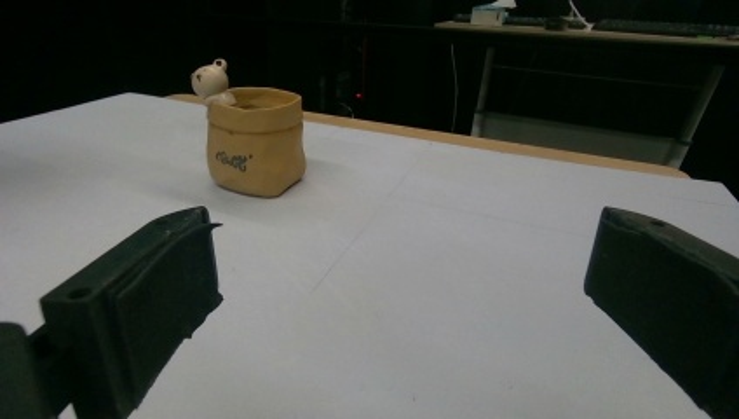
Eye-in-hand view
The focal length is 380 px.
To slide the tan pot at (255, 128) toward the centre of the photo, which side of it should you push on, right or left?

left

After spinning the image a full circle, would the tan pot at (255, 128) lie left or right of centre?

left

